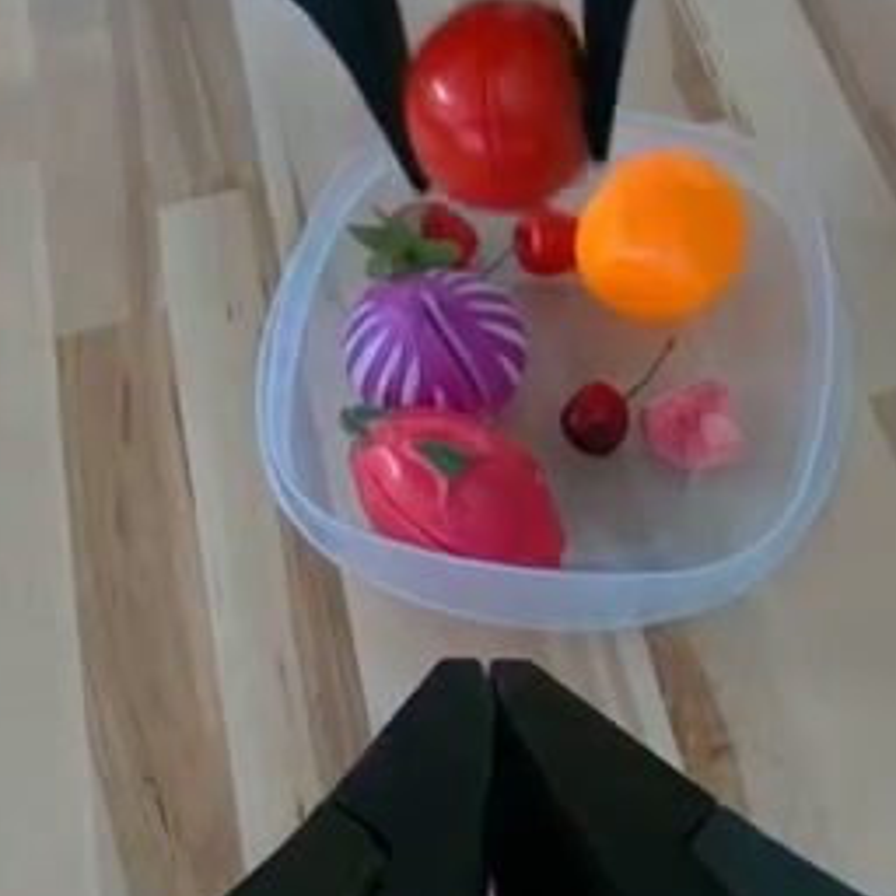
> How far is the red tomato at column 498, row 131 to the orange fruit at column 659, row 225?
11.4 cm.
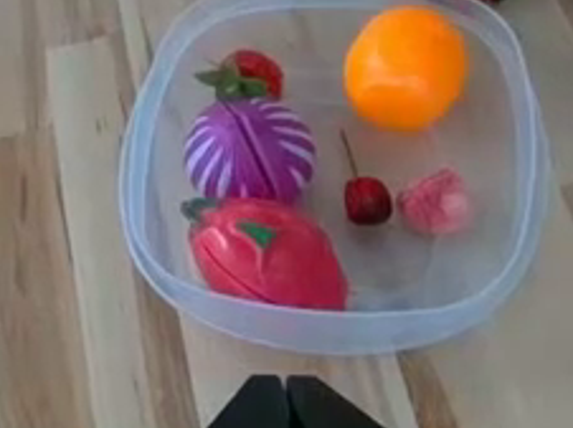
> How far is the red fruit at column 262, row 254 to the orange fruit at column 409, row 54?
11.3 cm.
